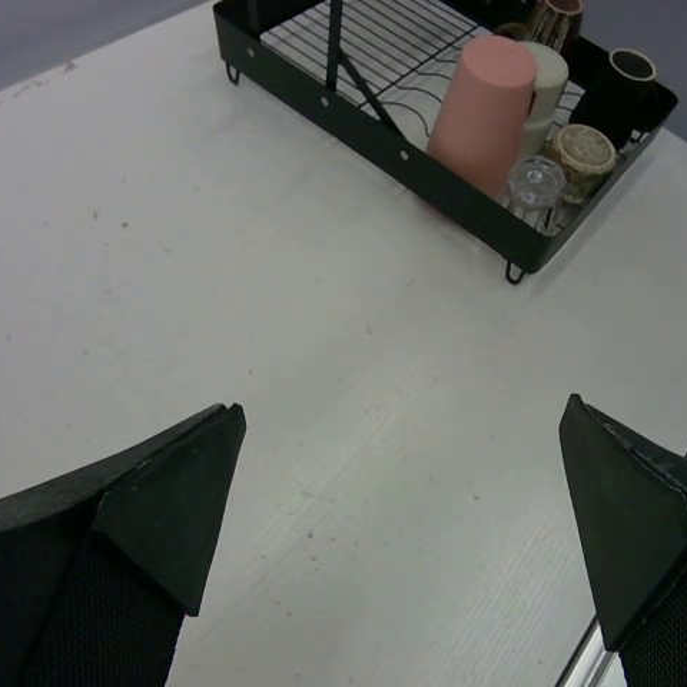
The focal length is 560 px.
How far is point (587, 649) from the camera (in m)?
0.376
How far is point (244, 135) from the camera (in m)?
0.550
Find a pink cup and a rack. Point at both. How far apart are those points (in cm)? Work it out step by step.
Pink cup: at (477, 136), depth ~ 45.1 cm
Rack: at (384, 57), depth ~ 62.9 cm
Difference in the image plane ~ 18.1 cm
Depth difference = 62.9 - 45.1 = 17.8 cm
Straight-line distance = sqrt(difference in the image plane**2 + depth difference**2) = sqrt(18.1**2 + 17.8**2) = 25.4 cm
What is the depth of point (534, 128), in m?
0.522
